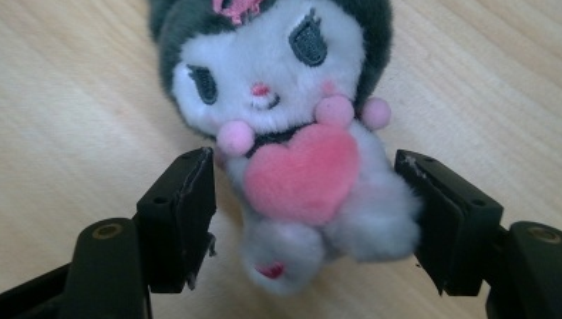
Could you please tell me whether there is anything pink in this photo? Yes, there is something pink in the photo.
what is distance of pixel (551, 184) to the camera 135 millimeters
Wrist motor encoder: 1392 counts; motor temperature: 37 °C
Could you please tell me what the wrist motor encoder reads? 1392 counts
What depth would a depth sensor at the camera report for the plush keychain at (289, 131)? 97 millimeters
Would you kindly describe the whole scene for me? A small black and white plush character with a pink heart on its front lies on a light wooden-looking surface. Two black gripper jaws reach in from the lower left and lower right, one on each side of the plush.
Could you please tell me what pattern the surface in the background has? The surface has a pale wood-grain pattern.
